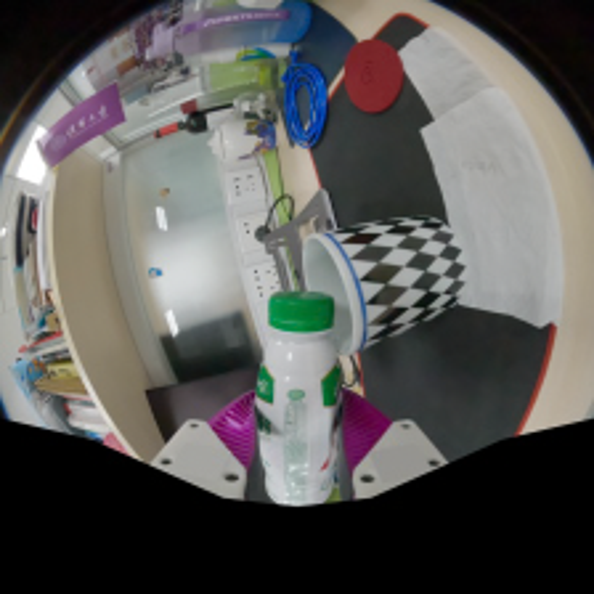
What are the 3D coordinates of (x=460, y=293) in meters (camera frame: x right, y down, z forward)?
(0.110, -0.002, 0.130)

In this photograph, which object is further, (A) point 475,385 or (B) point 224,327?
(B) point 224,327

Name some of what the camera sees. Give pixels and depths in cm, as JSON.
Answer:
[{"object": "black-and-white checkered cloth", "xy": [404, 266], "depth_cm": 11.3}, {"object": "white plastic bottle", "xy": [300, 399], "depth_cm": 10.2}, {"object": "white power strip", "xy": [255, 218], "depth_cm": 49.9}]

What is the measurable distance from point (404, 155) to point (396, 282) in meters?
0.117

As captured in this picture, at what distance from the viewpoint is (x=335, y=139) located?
0.759 feet

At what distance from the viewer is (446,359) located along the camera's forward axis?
163mm

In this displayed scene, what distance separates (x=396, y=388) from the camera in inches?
10.08

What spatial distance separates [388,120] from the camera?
0.142 metres

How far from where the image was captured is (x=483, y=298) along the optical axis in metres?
0.113

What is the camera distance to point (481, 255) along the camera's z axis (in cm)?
10.8

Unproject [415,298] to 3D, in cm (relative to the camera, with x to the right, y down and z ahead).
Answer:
(6.5, 0.1, 11.7)

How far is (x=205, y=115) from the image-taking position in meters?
0.370

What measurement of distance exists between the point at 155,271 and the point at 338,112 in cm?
51.1

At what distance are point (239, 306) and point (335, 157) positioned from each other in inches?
15.97

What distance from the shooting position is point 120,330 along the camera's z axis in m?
0.421

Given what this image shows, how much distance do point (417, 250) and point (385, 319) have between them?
0.142 ft

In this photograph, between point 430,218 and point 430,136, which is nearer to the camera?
point 430,136
